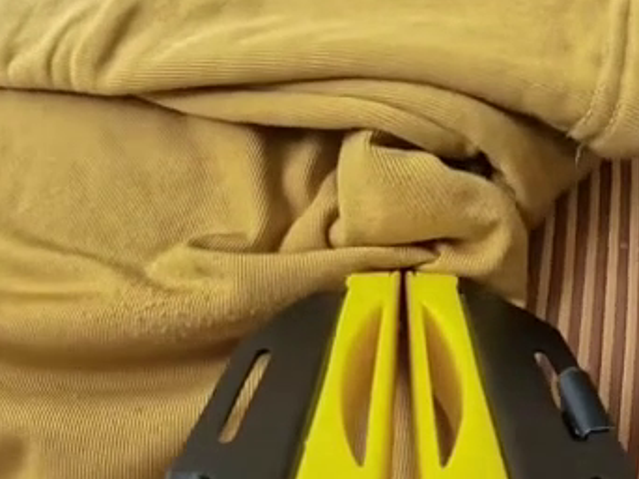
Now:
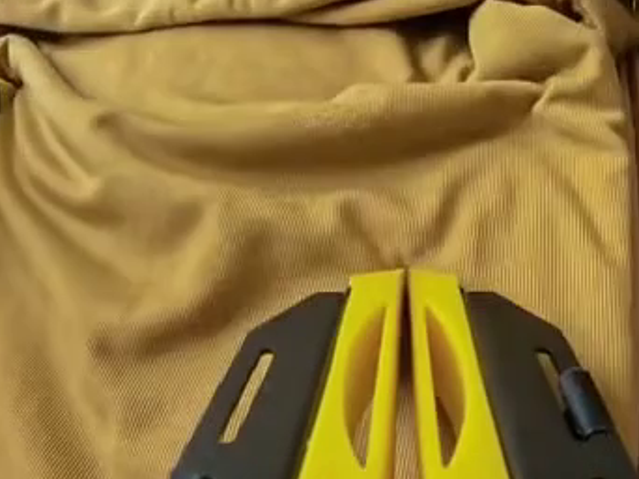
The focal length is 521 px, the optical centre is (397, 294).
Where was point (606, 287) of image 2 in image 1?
out of view
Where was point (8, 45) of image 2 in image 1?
out of view
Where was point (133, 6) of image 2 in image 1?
out of view
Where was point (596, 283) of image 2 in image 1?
out of view
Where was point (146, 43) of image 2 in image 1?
out of view
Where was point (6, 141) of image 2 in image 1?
out of view
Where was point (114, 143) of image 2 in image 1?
out of view
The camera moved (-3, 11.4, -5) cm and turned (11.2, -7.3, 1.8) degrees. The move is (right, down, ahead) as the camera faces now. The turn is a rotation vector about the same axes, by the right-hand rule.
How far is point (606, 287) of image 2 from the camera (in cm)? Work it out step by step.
Match in image 1: out of view, so can't triangulate
Depth by eye ≈ 16.4 cm
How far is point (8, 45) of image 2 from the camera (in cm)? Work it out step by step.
Match in image 1: out of view, so can't triangulate
Depth by eye ≈ 27.9 cm
